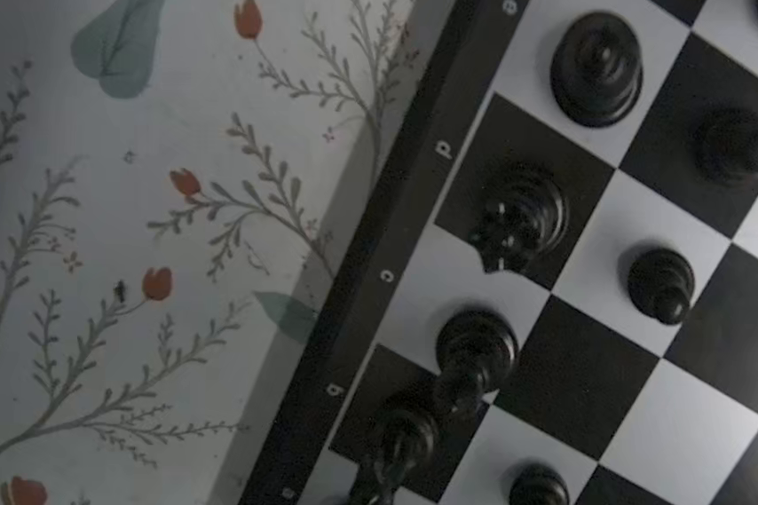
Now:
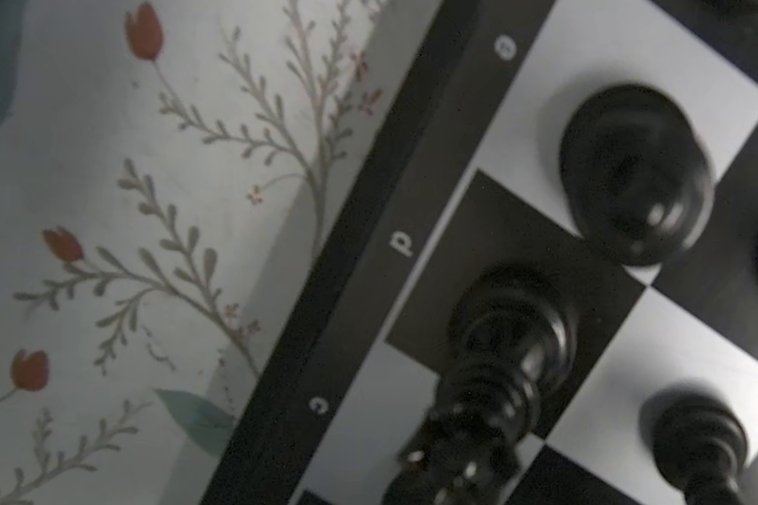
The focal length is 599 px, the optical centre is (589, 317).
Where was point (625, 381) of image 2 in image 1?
[605, 240]
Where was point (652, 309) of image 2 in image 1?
[621, 185]
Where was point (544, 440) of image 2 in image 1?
[550, 291]
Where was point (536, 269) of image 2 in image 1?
[538, 161]
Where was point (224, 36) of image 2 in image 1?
[305, 18]
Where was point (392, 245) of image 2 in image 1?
[437, 151]
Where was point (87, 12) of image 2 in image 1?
[206, 7]
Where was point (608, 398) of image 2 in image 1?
[594, 255]
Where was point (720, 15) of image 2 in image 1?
out of view
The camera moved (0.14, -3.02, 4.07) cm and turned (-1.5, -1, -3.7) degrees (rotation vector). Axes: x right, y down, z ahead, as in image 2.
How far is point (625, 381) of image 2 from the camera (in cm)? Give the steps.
Same point in image 1: (605, 240)
Lens distortion: small
With the camera's turn undone = (605, 240) rotated by (1.5, 1, 3.7) degrees = (621, 225)
Parallax in y = 225 - 381 = -156 px
Pixels from centre = 225 - 317 = -92 px
Depth = (focal length × move down - pixels from centre × move ahead) / parallax = (599 × (-3.02) - (-92) × 4.07) / (-156) = (-1808.98 - (-374.44)) / (-156) = -1434.54 / (-156) = 9.2 cm
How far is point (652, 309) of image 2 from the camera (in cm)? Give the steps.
Same point in image 1: (621, 185)
Lens distortion: small, but non-square pixels can throw off triangulation
Depth by eye ≈ 9.7 cm
